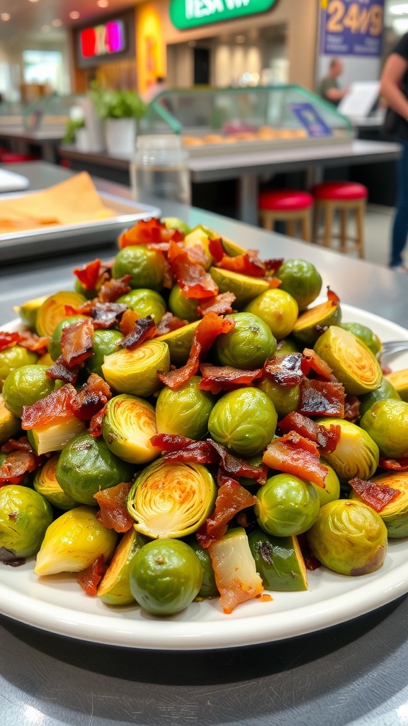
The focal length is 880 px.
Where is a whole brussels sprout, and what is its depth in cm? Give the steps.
Pixel: (348, 538)
Edge pixels: (317, 517), (383, 559)
Size in the image = √((383 − 317)² + (559 − 517)²) = 78 px
Physical size ≈ 3.2 cm
Depth = focal length × physical size / size in the image = 880 × 3.2 / 78 = 36.1 cm
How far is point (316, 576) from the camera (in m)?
0.365
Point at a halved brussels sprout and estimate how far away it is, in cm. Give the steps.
Pixel: (171, 499)
Edge pixels: (130, 515), (213, 481)
Size in the image = √((213 − 130)² + (515 − 481)²) = 90 px
Physical size ≈ 3.7 cm
Depth = focal length × physical size / size in the image = 880 × 3.7 / 90 = 36.2 cm
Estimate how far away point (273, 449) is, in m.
0.376
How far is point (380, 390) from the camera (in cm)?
41.4
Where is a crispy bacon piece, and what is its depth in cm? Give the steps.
Pixel: (197, 349)
Edge pixels: (169, 388), (222, 318)
Size in the image = √((222 − 169)² + (388 − 318)²) = 88 px
Physical size ≈ 3.9 cm
Depth = focal length × physical size / size in the image = 880 × 3.9 / 88 = 39.0 cm
